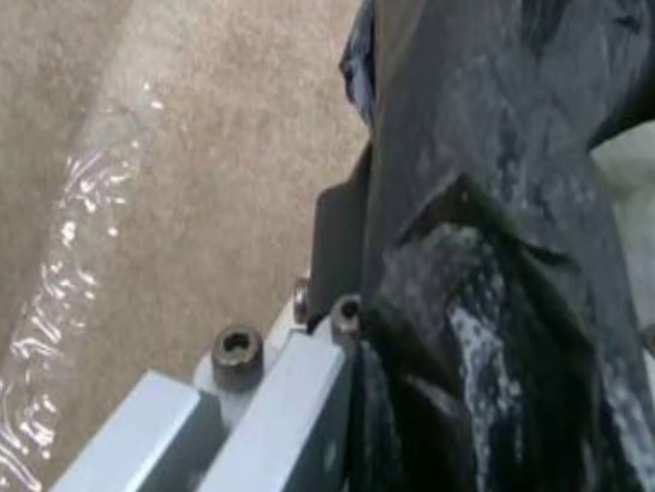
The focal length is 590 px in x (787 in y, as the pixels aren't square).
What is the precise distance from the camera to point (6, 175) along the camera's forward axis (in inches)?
16.02

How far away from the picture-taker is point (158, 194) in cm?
43.0

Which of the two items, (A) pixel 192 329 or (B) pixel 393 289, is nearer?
(B) pixel 393 289

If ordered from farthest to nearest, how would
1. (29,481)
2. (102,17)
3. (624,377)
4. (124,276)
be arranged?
1. (102,17)
2. (124,276)
3. (29,481)
4. (624,377)

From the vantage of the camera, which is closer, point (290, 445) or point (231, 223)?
point (290, 445)

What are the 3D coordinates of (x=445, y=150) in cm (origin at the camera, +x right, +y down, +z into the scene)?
(1.8, -1.1, 8.8)

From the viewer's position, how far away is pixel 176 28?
470 mm

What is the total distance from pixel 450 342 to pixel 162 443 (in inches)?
1.68

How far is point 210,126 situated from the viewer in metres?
0.454

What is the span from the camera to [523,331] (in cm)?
8.4

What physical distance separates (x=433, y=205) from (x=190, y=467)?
0.047 m

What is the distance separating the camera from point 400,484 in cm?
9.5

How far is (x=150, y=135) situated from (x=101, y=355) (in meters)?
0.126

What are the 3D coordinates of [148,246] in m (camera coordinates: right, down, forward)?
(-0.125, -0.001, 0.418)

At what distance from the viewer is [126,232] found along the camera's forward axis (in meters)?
0.417

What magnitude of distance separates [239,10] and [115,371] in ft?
0.790

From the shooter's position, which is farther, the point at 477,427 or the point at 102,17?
the point at 102,17

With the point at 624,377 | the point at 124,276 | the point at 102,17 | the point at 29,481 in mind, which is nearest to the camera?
the point at 624,377

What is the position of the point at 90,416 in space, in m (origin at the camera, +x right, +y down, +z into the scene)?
(-0.147, 0.079, 0.380)

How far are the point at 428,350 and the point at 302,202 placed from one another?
37.2 cm

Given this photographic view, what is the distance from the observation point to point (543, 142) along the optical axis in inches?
3.42

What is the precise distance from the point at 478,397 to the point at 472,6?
0.047 meters

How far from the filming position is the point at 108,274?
0.406 metres
